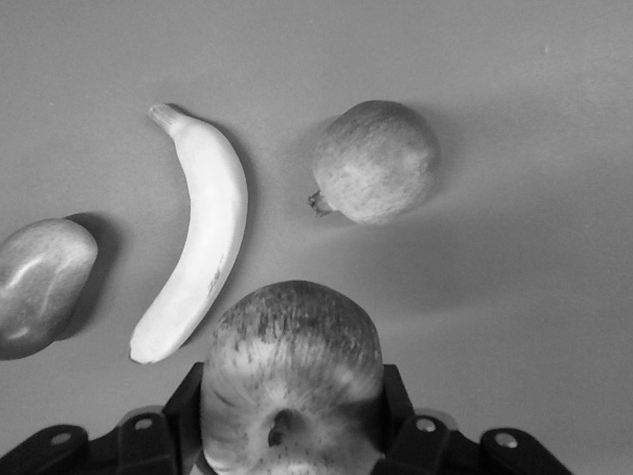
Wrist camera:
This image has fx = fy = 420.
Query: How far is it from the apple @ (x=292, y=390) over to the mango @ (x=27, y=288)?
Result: 24.2 centimeters
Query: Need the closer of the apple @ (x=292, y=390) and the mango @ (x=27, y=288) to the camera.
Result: the apple
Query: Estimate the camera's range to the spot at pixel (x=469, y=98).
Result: 28.6 centimeters
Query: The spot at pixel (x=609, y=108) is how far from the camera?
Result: 27.9 centimeters
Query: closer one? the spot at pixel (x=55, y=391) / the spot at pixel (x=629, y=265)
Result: the spot at pixel (x=629, y=265)
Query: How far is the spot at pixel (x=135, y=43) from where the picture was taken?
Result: 29.9 centimeters
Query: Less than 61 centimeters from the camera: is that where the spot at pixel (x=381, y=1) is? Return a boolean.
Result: true
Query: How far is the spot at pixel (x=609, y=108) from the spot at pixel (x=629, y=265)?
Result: 11.1 centimeters
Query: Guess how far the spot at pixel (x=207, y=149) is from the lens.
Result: 27.7 centimeters
